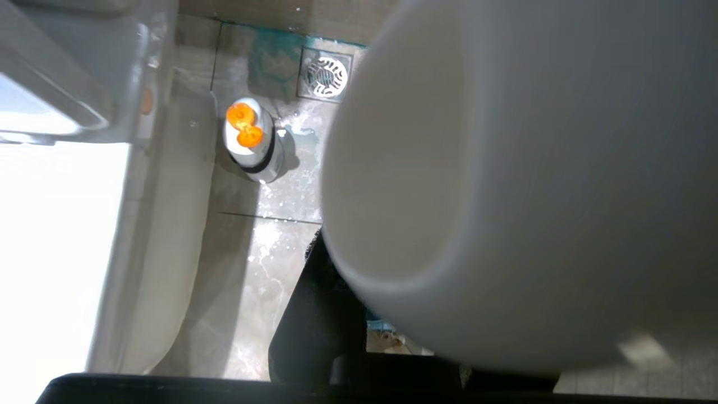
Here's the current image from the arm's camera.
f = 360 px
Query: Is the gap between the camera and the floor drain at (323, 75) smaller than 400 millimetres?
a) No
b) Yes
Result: a)
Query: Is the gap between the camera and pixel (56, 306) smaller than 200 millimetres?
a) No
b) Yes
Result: a)
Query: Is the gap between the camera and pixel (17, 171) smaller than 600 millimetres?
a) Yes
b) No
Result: a)
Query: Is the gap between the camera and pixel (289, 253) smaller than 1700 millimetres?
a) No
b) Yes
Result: b)
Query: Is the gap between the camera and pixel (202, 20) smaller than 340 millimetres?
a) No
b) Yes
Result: a)
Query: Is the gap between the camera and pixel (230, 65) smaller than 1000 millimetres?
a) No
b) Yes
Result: b)
